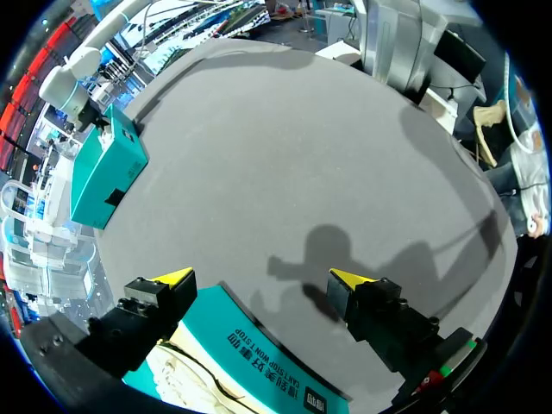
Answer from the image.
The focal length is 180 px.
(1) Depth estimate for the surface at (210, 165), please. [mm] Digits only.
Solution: 369
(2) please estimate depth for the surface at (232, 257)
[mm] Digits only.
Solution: 304
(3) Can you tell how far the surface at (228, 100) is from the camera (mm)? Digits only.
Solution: 422
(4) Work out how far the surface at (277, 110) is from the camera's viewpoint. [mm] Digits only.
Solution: 374
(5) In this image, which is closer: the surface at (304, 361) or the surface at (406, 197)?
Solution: surface at (304, 361)
